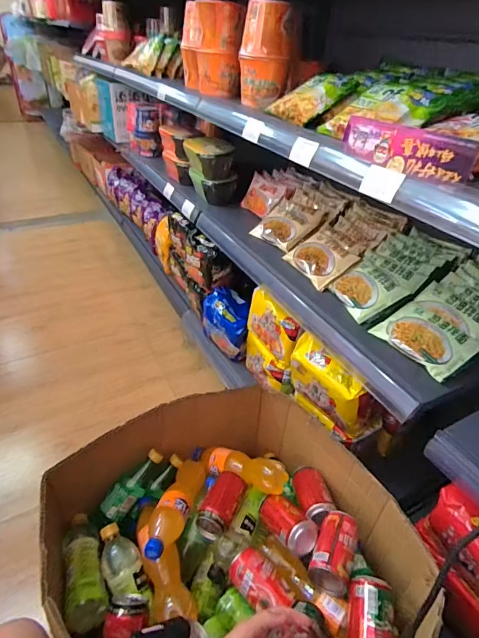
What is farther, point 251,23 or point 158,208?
point 158,208

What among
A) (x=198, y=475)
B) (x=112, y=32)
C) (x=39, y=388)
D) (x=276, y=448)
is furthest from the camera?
(x=112, y=32)

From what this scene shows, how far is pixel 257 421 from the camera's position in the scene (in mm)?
913

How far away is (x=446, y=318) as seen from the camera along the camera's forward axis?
741 mm

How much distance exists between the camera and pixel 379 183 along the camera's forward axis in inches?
23.20

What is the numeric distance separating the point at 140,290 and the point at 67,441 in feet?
2.708

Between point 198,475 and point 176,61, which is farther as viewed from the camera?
point 176,61

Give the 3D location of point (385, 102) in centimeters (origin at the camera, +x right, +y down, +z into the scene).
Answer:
(25.8, -38.2, 68.0)

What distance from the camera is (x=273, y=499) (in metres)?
0.737

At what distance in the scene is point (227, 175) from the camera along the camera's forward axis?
124.9cm

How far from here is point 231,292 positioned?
49.00 inches

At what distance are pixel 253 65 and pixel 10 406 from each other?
49.07 inches

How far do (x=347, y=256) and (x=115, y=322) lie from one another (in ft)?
3.558

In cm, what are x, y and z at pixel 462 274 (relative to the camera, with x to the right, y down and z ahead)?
(46.8, -9.3, 80.9)

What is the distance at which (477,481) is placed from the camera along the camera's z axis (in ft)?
1.919

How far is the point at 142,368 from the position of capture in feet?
4.558

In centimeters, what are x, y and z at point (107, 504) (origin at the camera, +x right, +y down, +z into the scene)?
(-26.3, 37.1, 77.2)

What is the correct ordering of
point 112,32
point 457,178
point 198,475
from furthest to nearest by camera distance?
point 112,32 → point 198,475 → point 457,178

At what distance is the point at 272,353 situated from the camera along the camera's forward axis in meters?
1.034

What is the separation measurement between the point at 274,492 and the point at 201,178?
3.106ft

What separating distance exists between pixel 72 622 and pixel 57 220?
82.25 inches

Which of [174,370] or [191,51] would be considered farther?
[174,370]

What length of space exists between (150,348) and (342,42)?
116.0 centimetres
